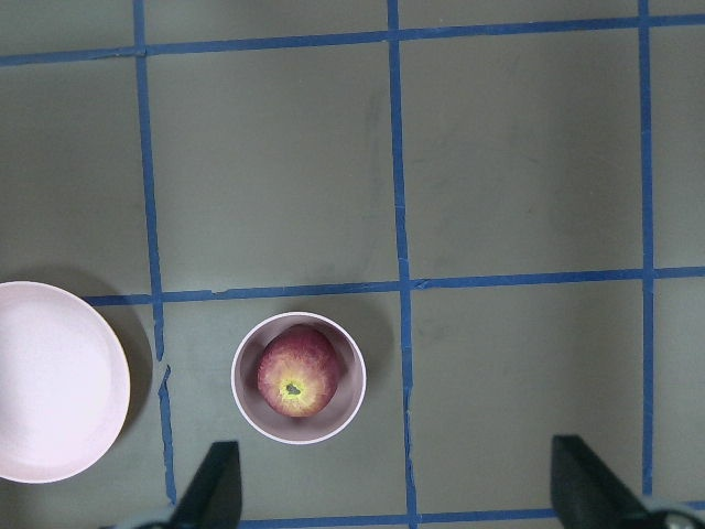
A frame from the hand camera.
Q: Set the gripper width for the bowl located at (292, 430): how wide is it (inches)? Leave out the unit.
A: 4.7
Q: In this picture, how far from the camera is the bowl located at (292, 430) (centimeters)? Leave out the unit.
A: 47.1
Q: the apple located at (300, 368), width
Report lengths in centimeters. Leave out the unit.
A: 7.4
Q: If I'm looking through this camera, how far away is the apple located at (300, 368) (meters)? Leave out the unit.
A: 0.437
